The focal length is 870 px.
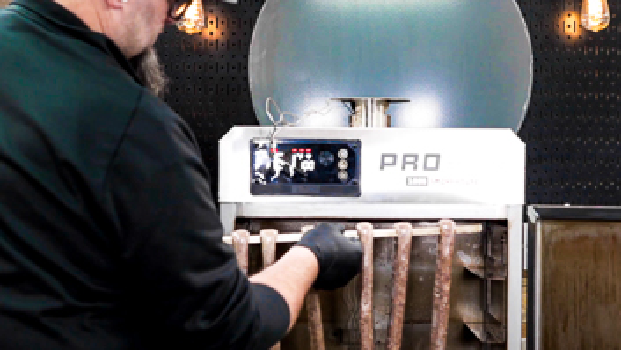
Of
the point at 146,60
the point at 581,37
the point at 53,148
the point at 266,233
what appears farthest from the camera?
the point at 581,37

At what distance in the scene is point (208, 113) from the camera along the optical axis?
9.32 feet

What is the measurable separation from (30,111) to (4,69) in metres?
0.07

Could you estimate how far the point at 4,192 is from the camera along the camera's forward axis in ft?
3.67

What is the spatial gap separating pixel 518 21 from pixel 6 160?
180 centimetres

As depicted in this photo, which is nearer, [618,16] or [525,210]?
[525,210]

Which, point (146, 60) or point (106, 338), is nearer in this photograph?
point (106, 338)

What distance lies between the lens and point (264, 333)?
1.28 meters

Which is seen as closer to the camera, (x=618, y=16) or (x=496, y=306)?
(x=496, y=306)

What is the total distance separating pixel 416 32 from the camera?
2.50 m

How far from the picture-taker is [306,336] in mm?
2309

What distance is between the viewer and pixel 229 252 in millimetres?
1216

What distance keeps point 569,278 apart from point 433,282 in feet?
1.28

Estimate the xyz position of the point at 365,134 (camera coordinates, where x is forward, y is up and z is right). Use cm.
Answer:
(200, 9, 13)

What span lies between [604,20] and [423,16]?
1.93ft

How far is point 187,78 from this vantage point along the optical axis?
2856 mm

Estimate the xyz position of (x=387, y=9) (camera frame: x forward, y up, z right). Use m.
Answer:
(2.51, 0.47, 0.22)

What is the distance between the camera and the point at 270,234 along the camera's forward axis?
1.95 m

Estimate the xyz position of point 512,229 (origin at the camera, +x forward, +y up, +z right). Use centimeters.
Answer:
(196, -12, 46)

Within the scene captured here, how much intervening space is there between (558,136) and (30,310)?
202cm

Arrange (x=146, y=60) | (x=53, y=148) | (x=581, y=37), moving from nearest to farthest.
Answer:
(x=53, y=148)
(x=146, y=60)
(x=581, y=37)

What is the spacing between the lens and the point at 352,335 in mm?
2274

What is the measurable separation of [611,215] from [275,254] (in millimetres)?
778
